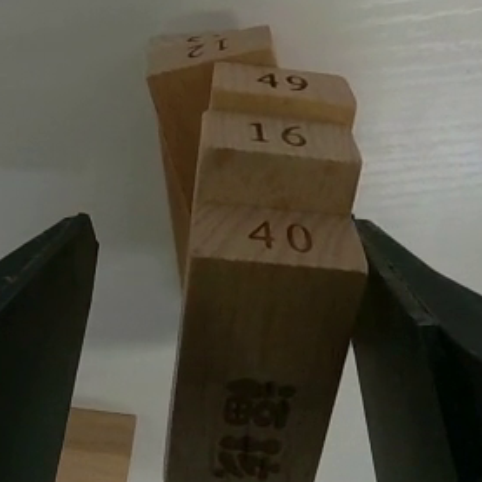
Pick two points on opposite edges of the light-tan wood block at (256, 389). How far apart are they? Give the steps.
Physical span ≈ 2.6 cm
Endpoints: (176, 381), (335, 398)
Span in the image = √((335 − 176)² + (398 − 381)²) = 160 px
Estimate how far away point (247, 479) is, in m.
0.12
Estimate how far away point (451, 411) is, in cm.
7.0
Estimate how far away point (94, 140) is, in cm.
16.2
